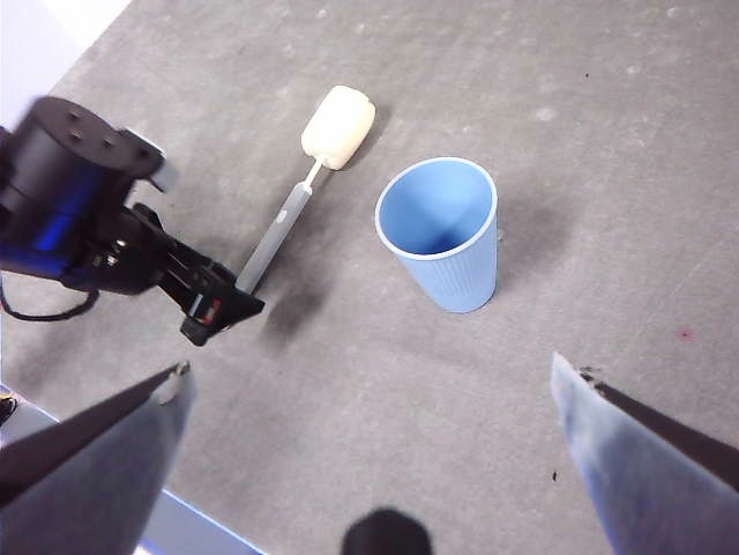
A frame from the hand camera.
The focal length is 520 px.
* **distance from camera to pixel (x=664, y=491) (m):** 0.092
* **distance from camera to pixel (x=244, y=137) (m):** 0.609
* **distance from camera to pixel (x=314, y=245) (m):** 0.498
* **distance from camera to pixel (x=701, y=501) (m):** 0.084
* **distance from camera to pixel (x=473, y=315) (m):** 0.414
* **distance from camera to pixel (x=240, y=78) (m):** 0.672
